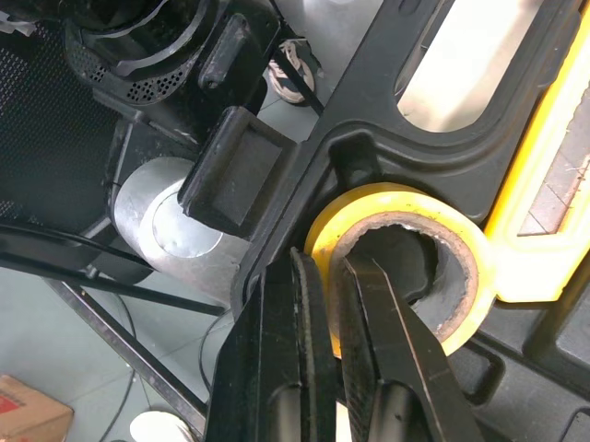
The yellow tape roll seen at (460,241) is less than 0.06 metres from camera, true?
No
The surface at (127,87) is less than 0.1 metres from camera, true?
No
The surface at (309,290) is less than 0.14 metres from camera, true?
Yes
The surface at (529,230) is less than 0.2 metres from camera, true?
Yes
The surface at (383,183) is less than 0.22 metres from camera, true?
Yes
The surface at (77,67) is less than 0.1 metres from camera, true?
No
